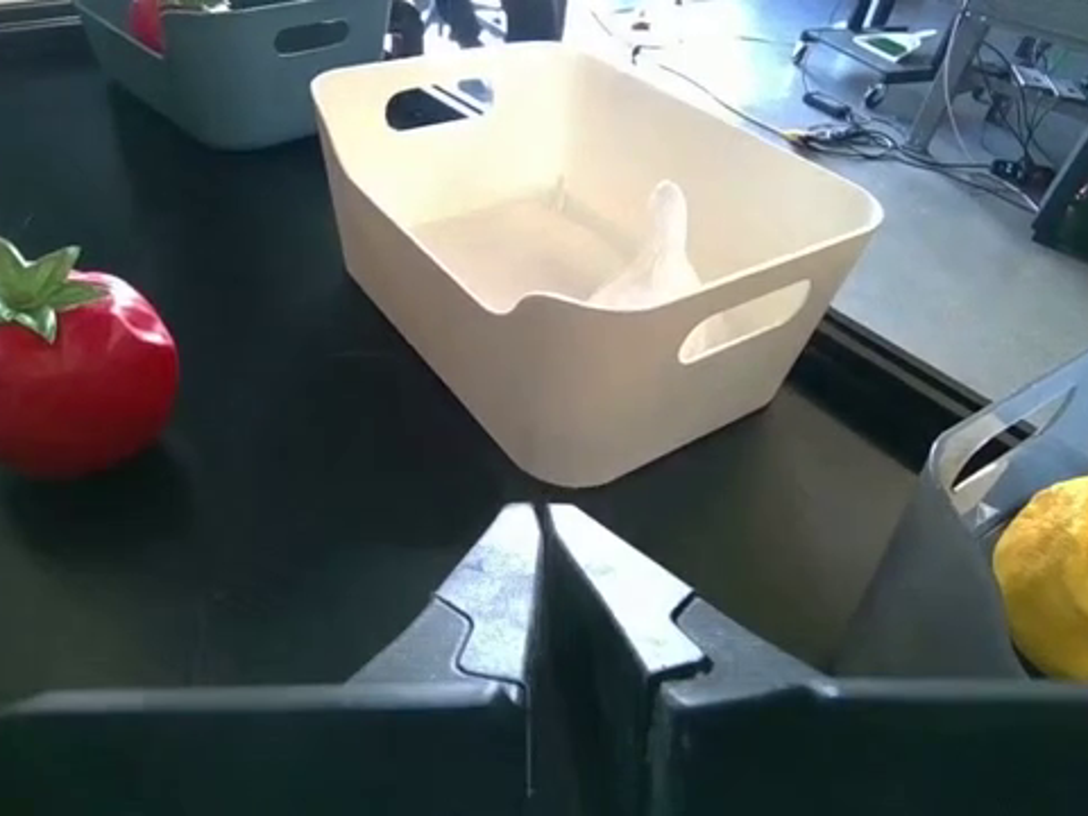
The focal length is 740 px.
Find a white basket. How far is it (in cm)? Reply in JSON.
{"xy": [486, 202], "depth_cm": 38.4}
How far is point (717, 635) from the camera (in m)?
0.067
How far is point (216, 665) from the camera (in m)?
0.202
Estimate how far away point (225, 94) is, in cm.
38.8
